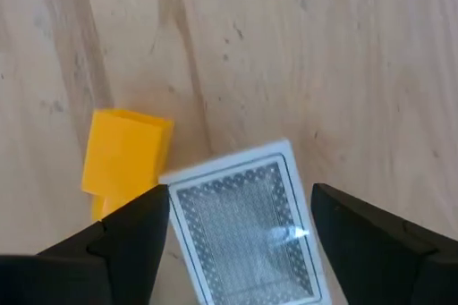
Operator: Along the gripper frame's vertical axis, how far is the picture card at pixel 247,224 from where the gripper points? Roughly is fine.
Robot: 31 mm down.
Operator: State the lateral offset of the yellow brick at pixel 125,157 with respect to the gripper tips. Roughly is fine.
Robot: 48 mm left.
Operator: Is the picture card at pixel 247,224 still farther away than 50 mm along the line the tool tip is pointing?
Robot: No.
